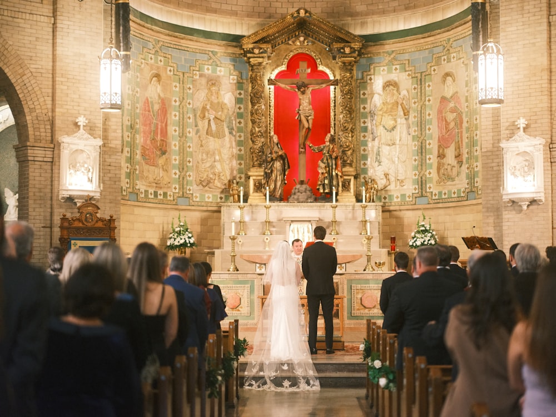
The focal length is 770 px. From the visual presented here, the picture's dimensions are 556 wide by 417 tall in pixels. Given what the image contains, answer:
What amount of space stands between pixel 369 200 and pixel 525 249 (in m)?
12.3

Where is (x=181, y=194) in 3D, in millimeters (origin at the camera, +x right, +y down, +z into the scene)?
(-2274, -334, 18125)

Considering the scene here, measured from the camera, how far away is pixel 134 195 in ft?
55.4

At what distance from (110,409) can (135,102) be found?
14.2 metres

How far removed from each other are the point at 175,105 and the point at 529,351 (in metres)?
15.6

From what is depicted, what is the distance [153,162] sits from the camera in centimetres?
1753

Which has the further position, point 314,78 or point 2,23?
point 314,78

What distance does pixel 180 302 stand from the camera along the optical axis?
540 cm

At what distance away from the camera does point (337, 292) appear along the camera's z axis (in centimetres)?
1393

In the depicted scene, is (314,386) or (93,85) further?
(93,85)

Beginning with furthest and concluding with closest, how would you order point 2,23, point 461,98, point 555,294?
point 461,98 > point 2,23 > point 555,294

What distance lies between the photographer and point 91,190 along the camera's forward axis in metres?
14.6

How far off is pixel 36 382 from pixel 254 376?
6.99m

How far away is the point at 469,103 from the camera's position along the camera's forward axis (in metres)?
17.2

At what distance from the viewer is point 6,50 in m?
14.5

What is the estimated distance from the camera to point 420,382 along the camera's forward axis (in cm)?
511

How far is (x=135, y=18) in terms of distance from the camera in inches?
674

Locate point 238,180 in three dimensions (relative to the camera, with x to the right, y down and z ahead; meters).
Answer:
(-0.96, -0.67, 18.80)

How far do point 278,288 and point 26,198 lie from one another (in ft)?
21.1

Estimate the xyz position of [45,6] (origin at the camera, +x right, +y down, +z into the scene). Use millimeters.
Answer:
(-4502, -3910, 14875)

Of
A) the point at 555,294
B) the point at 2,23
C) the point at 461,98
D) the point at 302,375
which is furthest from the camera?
the point at 461,98

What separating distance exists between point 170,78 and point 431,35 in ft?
20.4
